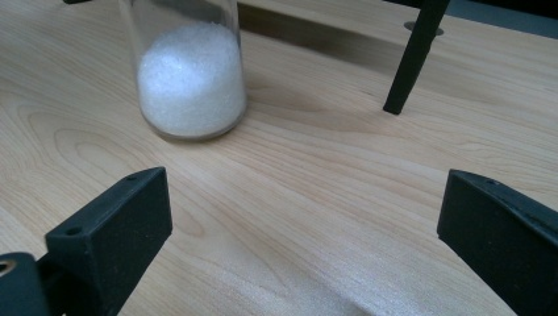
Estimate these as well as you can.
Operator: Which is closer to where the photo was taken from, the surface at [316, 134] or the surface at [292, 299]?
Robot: That would be the surface at [292, 299].
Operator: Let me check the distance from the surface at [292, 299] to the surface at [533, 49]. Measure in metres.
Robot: About 0.341 metres, straight-line.
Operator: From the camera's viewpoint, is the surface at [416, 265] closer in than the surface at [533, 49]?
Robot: yes
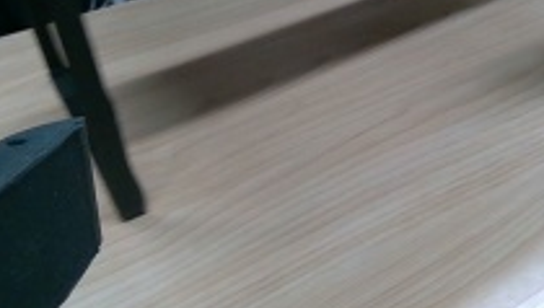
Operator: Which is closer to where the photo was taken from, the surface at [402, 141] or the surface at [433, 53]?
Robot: That would be the surface at [402, 141].
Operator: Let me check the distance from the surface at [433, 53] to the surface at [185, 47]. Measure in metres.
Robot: About 0.178 metres, straight-line.
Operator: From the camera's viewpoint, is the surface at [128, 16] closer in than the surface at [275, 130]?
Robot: no
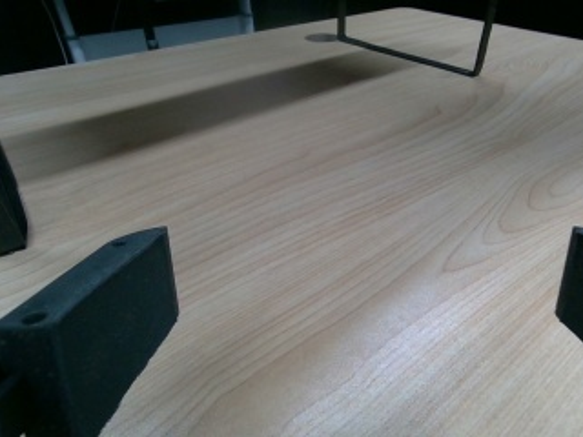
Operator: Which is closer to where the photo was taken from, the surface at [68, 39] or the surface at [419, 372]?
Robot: That would be the surface at [419, 372].
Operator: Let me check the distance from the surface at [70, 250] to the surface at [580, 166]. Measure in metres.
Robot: About 0.295 metres, straight-line.
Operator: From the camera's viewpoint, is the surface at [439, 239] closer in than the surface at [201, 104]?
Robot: yes
